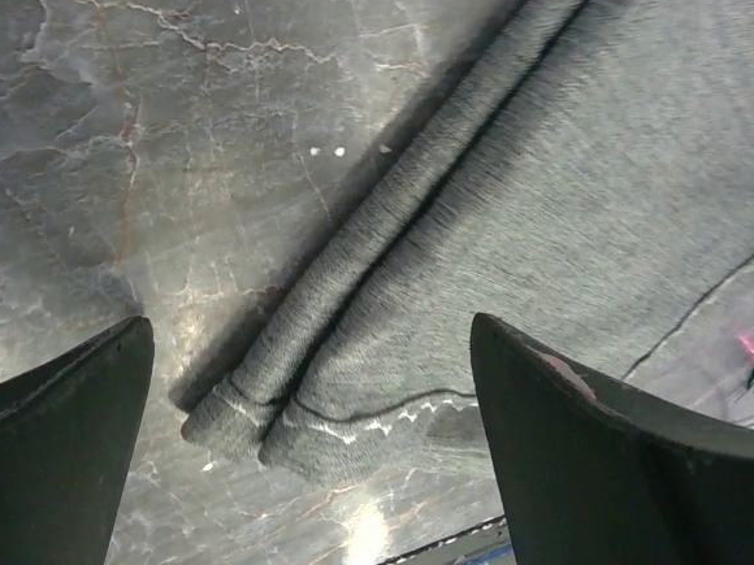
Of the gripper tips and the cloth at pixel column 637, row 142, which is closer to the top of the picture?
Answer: The cloth at pixel column 637, row 142.
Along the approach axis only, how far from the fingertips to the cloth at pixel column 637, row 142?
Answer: 2.9 in.
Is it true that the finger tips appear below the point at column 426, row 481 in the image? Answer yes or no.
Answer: No.
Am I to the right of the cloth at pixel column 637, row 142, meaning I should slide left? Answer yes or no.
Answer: No.
